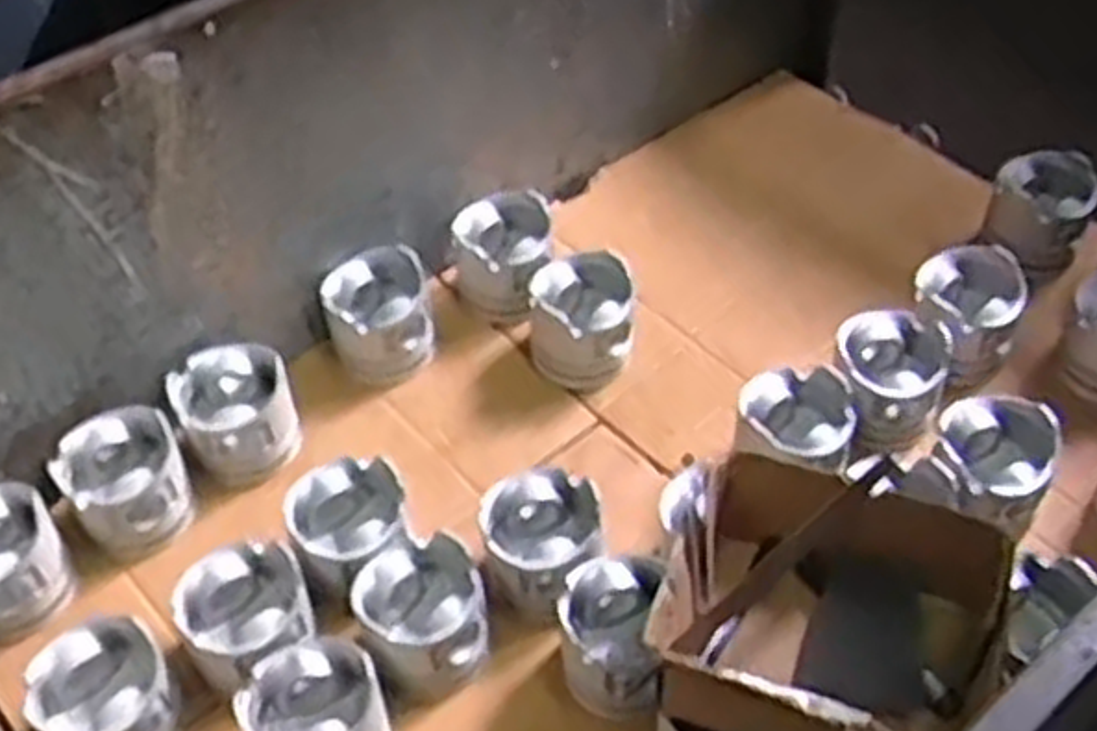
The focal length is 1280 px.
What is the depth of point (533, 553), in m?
0.949
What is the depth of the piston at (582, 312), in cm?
113.6
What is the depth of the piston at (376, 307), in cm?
114.4
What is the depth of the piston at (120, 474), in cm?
103.0
